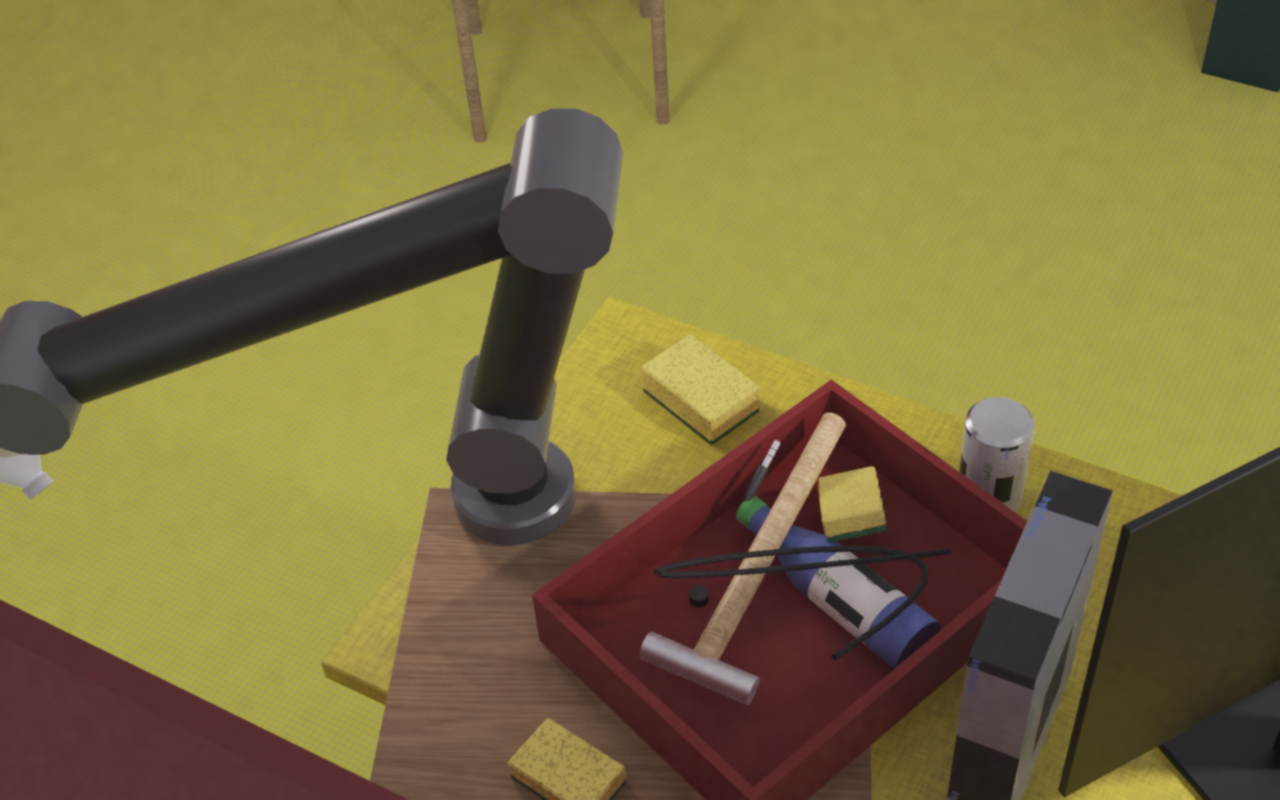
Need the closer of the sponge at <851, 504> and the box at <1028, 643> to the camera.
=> The box
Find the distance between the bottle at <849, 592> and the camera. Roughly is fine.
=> Approximately 1.6 meters
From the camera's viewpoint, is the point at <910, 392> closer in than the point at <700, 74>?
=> Yes
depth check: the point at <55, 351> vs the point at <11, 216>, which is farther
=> The point at <11, 216>
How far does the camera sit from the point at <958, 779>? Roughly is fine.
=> Approximately 1.4 meters
